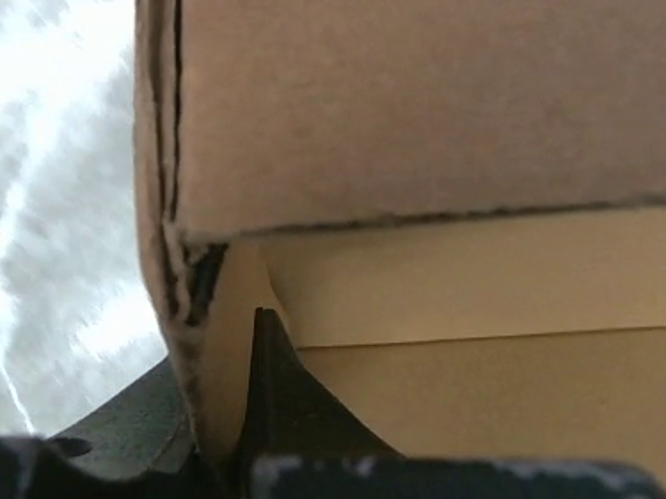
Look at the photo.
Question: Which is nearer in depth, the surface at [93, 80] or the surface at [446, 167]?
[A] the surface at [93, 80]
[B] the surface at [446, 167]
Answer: B

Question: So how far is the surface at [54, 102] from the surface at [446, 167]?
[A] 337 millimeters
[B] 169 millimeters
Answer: B

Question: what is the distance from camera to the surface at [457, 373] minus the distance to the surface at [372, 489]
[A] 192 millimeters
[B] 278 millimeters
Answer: A

